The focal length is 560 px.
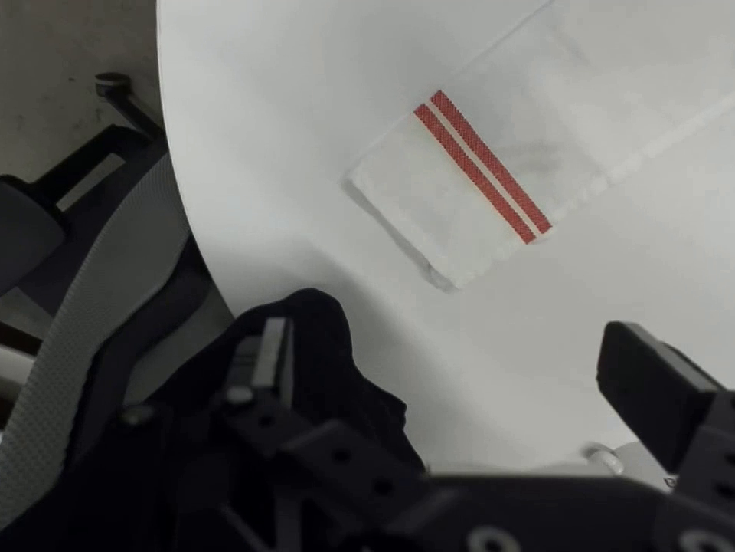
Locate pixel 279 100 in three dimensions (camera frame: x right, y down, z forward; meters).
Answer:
(-0.065, -0.129, 0.409)

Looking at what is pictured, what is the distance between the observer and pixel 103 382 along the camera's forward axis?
341 millimetres

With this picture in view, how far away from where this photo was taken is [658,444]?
138mm

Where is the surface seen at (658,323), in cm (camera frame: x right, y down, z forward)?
(25.8, 4.3, 51.4)

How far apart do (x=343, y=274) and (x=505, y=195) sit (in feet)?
0.489

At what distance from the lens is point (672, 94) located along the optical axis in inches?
16.13

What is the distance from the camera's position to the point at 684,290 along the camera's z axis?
1.625 feet

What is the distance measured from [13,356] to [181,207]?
25.24 inches

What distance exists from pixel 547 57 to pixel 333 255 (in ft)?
0.719

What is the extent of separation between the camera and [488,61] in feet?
1.301

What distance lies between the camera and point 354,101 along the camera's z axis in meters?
0.410

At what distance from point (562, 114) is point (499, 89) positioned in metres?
0.051

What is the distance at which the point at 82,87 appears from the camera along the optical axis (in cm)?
114.8

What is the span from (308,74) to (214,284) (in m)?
0.210

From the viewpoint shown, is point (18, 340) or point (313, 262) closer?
point (313, 262)

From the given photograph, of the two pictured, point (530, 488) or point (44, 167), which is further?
point (44, 167)

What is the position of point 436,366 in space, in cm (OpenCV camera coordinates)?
(6.5, 8.6, 54.1)

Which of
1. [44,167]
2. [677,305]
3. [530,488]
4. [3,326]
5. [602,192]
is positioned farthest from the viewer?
[44,167]

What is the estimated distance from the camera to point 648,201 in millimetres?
452

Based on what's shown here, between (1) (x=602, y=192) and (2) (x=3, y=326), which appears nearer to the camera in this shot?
(1) (x=602, y=192)

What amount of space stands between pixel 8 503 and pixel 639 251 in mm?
465

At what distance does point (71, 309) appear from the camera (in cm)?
39.6

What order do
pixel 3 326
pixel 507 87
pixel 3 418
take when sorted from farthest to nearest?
pixel 3 326, pixel 3 418, pixel 507 87
